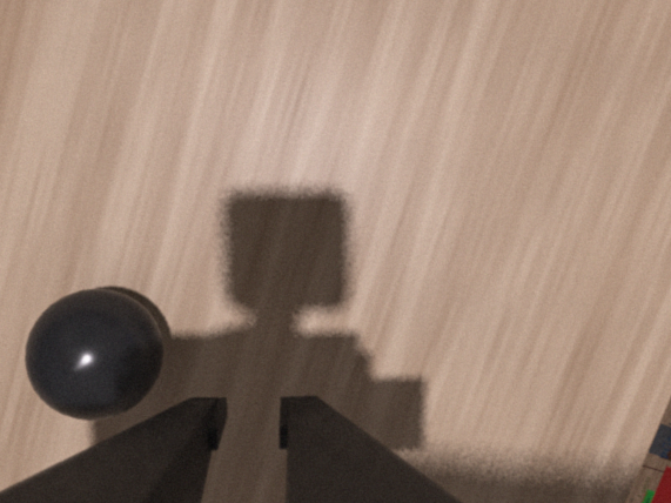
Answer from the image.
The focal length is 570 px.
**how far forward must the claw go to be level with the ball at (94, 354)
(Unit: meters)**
0.013 m

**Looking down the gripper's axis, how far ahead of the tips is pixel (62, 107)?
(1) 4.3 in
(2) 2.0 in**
2

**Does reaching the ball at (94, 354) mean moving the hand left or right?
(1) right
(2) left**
2

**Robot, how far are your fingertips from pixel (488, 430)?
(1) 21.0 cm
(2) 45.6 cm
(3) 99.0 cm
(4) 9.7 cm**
4

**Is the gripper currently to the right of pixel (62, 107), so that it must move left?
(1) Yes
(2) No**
1

